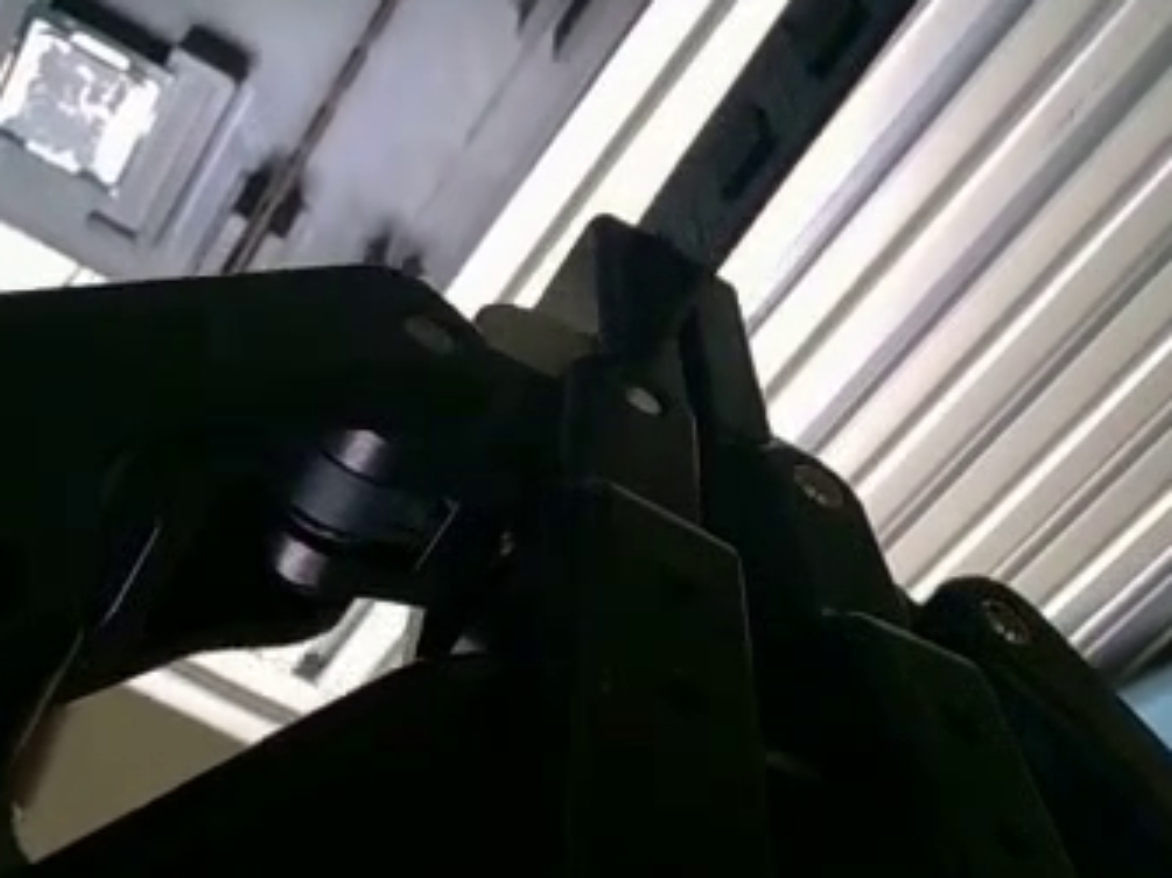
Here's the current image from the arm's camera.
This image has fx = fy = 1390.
### Give your best guess for how wide the square silver processor is. Say it as you would aloud.
Thirty-six millimetres.

